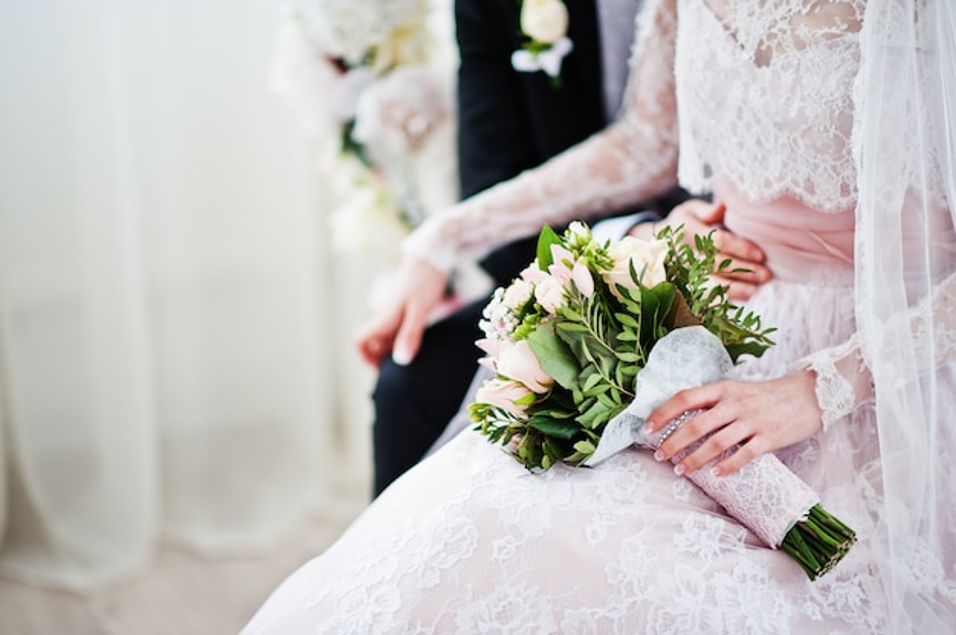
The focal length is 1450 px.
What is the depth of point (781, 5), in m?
1.44
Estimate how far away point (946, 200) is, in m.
1.36
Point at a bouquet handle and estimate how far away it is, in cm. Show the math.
Position in the image: (741, 489)
Edge pixels: (643, 370), (833, 565)
Apparent size = √((833 - 643)² + (565 - 370)²) = 272 px
Physical size ≈ 24.7 cm
Depth = focal length · physical size / apparent size = 1450 · 24.7 / 272 = 131.7 cm
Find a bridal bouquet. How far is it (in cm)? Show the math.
Position in the image: (628, 367)
Edge pixels: (515, 281), (851, 544)
Apparent size = √((851 - 515)² + (544 - 281)²) = 427 px
Physical size ≈ 38.9 cm
Depth = focal length · physical size / apparent size = 1450 · 38.9 / 427 = 132.1 cm
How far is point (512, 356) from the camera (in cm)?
131.9
